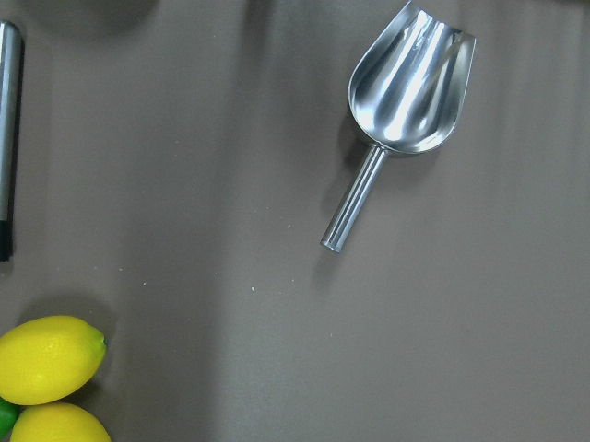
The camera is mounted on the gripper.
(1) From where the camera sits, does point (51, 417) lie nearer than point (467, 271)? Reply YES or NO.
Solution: YES
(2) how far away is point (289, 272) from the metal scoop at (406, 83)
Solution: 20.0cm
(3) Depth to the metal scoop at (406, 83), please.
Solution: 37.9cm
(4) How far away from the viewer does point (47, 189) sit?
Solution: 38.4cm
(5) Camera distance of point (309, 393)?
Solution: 39.7cm
